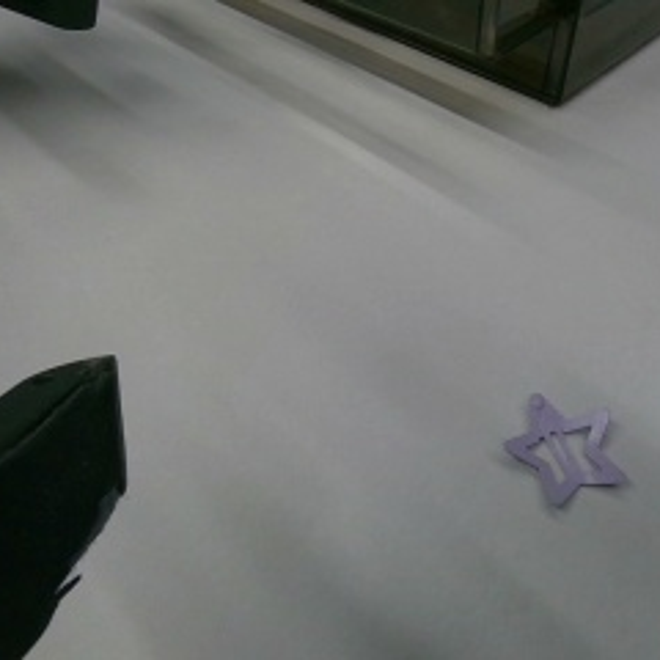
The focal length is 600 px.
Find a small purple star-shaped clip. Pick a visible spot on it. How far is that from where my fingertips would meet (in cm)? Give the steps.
Where the fingertips would meet: pixel (401, 364), depth ≈ 11.2 cm
Small purple star-shaped clip: pixel (551, 424), depth ≈ 15.4 cm
Ahead = object depth − fingertip depth = 15.4 − 11.2 = 4.2 cm
Right of the fingertips ≈ 4.2 cm
Down from the fingertips ≈ 1.8 cm
Distance = √(ahead² + right² + down²) = √(4.2² + 4.2² + 1.8²) = 6.2 cm
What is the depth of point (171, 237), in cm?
21.1
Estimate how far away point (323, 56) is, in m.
0.28
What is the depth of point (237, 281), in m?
0.20
